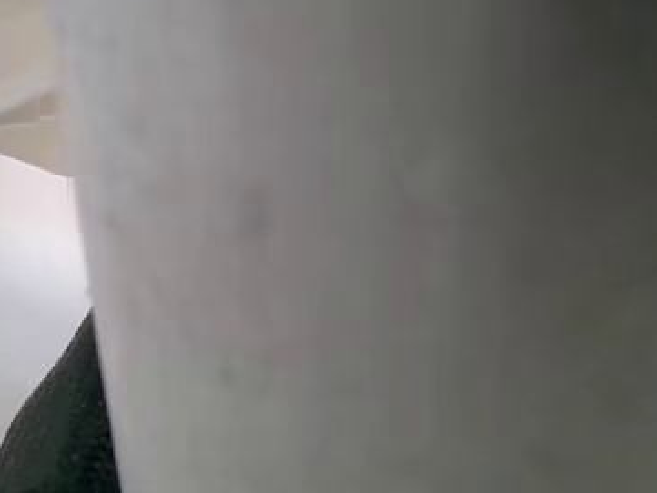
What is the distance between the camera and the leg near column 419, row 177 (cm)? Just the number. 4.7
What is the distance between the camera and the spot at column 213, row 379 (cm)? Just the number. 6.0
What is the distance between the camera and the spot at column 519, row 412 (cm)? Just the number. 5.6
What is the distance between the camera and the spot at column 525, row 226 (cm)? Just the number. 4.8
